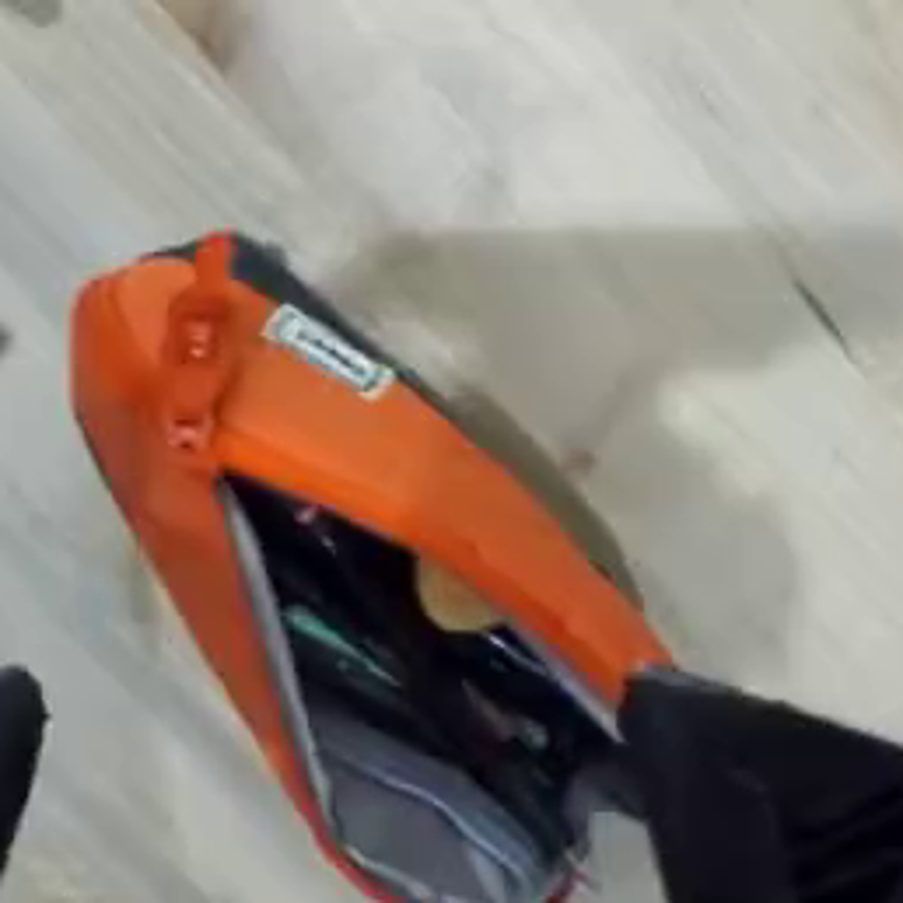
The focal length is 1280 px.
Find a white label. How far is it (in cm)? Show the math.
Pixel: (295, 330)
Endpoints: (274, 319), (385, 385)
Size in pixels = sqrt((385 - 274)^2 + (385 - 319)^2) = 129 px
Real size: about 3.7 cm
Distance = focal length * real size / size in pixels = 1280 * 3.7 / 129 = 36.7 cm
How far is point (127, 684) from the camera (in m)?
0.439
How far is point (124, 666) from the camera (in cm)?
43.8
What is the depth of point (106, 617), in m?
0.434
